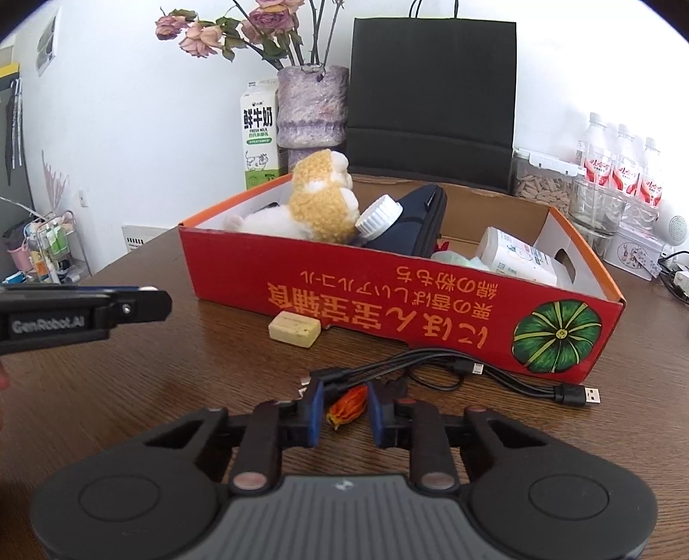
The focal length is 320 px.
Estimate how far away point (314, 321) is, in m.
0.23
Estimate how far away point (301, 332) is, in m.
0.21
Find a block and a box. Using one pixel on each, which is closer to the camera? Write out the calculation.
Block: at (295, 329), depth ≈ 21.6 cm
Box: at (520, 325), depth ≈ 17.1 cm
Compare the depths: 17.1 < 21.6
Answer: box
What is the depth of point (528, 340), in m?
0.17
